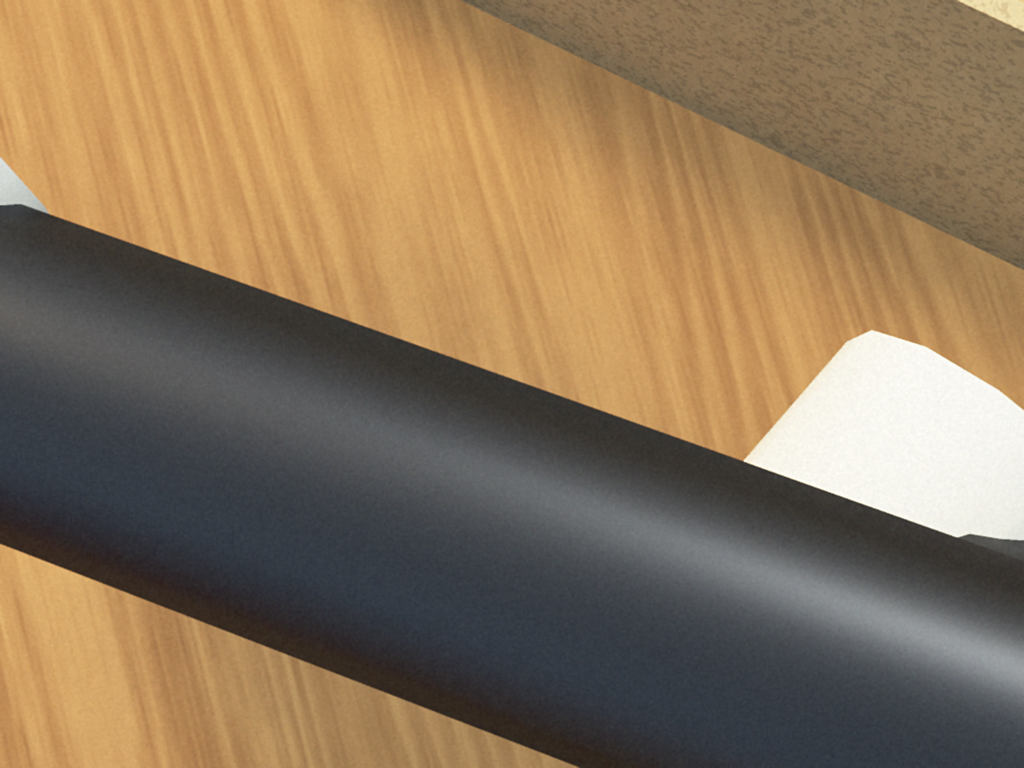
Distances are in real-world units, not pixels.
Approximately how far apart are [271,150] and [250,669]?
167mm

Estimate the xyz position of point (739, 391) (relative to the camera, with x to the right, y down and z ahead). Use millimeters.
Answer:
(71, 2, 981)

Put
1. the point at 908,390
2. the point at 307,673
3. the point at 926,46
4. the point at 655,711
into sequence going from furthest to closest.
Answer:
1. the point at 307,673
2. the point at 926,46
3. the point at 908,390
4. the point at 655,711

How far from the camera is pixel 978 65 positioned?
864 millimetres

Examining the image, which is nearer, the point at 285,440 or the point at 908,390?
the point at 285,440

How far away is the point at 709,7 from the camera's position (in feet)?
3.018

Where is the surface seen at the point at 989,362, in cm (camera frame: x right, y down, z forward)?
(14.9, -0.7, 98.2)

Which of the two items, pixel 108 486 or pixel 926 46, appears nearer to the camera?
pixel 108 486

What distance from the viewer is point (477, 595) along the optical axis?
0.687 meters

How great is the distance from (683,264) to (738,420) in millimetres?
53

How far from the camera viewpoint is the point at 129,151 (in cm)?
100.3

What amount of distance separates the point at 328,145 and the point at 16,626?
181 millimetres

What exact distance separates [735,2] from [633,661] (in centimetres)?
28.7

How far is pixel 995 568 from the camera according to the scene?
683 millimetres

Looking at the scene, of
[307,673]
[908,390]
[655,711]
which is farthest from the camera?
[307,673]

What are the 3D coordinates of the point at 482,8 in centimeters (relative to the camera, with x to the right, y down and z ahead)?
(-0.9, -12.1, 101.3)

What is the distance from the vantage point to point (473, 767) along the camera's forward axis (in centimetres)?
95.1

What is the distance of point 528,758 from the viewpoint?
0.951 meters

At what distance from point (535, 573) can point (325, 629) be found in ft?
0.176

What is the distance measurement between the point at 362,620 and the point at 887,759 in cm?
12.0

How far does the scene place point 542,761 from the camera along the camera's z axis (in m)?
0.951

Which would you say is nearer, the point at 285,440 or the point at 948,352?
the point at 285,440

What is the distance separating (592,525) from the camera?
68.4 cm
